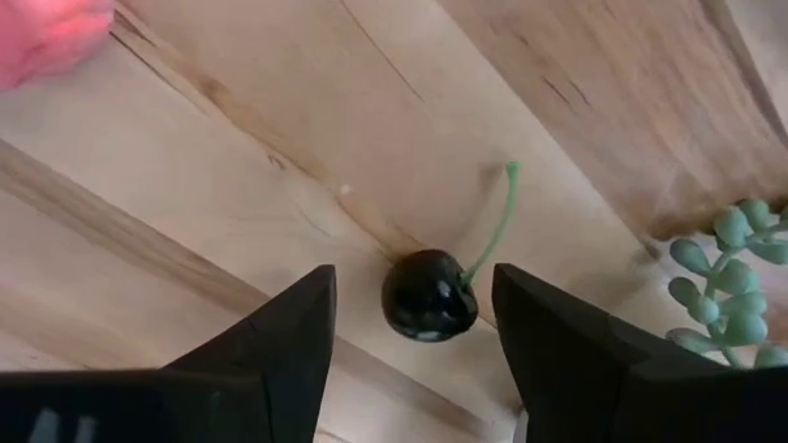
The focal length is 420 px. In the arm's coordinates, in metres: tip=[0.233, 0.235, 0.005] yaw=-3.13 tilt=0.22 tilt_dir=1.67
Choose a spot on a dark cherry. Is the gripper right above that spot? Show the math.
Dark cherry: pixel (431, 295)
Where the gripper would land: (418, 266)
Error right in the image ≈ 0.003 m
Error up in the image ≈ -0.006 m
Image right, in the arm's axes = (cos(yaw), sin(yaw)) = (cos(-3.13), sin(-3.13)) = (-1.000, -0.012)
Image up, in the arm's axes = (-sin(yaw), cos(yaw)) = (0.012, -1.000)
Move = error right * image right + error up * image up = 0.003 * (-1.000, -0.012) + (-0.006) * (0.012, -1.000) = (-0.003, 0.006) m
New position = tip + move = (0.233, 0.235) + (-0.003, 0.006) = (0.230, 0.241) m
Length of the move = sqrt((-0.003)^2 + 0.006^2) = 0.007 m
Lined up (within 0.02 m)? 0.007 < 0.02, so yes
